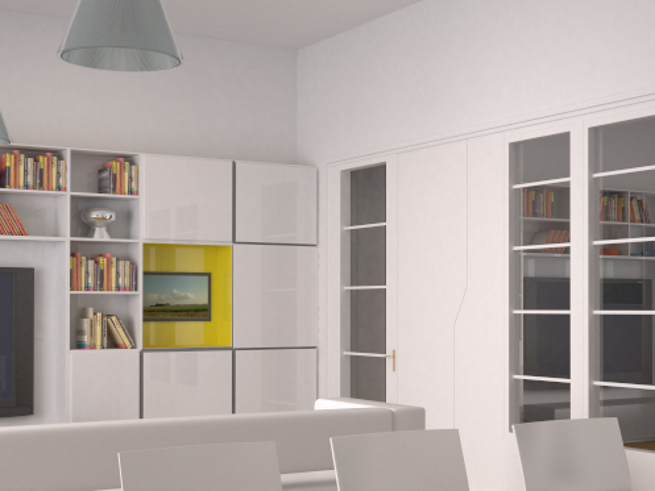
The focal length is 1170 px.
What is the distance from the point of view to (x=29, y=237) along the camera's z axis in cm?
852

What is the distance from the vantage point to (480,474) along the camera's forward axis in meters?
7.54

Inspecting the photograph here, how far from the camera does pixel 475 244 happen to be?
7.67 metres

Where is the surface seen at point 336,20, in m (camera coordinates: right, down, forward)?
(0.08, -1.70, 8.96)

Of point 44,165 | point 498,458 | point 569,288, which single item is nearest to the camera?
point 569,288

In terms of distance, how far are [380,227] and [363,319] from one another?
0.78m

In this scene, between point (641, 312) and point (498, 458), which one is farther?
point (498, 458)

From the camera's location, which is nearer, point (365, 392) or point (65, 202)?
point (65, 202)

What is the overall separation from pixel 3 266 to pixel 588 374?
439cm

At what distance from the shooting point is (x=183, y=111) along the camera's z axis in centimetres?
951

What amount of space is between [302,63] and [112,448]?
570cm

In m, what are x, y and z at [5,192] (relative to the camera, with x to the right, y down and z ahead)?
(-2.27, -0.37, 8.59)

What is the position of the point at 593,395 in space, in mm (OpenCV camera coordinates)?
(1544, 872, 6655)

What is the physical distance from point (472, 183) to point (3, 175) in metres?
3.36

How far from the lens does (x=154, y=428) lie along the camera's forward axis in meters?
4.87

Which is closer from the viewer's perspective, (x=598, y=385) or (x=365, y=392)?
(x=598, y=385)

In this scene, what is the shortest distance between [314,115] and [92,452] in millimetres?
5394

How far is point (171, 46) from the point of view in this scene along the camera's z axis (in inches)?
174

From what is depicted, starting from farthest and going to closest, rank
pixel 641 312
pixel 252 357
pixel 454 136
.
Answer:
pixel 252 357, pixel 454 136, pixel 641 312

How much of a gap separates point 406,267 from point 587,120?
212 centimetres

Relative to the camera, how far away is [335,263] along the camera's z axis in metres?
9.32

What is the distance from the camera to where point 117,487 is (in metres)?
4.79

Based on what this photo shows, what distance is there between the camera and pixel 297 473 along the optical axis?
222 inches
